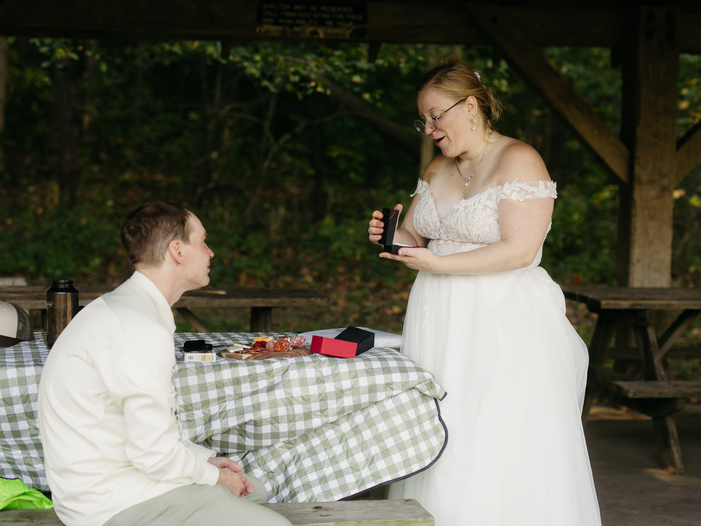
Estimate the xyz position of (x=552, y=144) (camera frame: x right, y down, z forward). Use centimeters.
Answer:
(398, -233, 1307)

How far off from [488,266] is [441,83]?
73cm

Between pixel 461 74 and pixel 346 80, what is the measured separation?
7.44 metres

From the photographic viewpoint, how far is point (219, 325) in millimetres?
7759

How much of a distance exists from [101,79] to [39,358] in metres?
12.5

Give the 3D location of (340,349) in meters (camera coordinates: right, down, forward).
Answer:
(-0.04, 0.32, 2.45)

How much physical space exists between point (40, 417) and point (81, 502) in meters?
0.24

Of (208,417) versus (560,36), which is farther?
(560,36)

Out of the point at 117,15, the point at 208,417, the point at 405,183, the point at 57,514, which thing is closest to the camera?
the point at 57,514

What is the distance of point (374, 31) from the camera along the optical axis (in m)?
4.88

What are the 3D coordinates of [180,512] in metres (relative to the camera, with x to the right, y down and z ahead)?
(-0.44, 0.65, 1.74)

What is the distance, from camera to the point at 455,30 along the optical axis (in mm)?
4925

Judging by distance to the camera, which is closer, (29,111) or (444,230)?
(444,230)

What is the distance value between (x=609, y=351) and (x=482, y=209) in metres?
3.23

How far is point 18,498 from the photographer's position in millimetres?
2145

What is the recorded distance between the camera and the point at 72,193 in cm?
1147

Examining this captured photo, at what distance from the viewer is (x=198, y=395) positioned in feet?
7.47

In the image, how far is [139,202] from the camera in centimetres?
1213

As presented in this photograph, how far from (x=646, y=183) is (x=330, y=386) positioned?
3.59m

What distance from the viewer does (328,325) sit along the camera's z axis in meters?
7.99

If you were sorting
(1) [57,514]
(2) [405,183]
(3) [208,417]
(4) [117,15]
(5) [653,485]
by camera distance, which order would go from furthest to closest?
(2) [405,183] > (4) [117,15] > (5) [653,485] > (3) [208,417] > (1) [57,514]

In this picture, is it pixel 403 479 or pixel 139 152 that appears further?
pixel 139 152

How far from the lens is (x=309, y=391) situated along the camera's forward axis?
91.6 inches
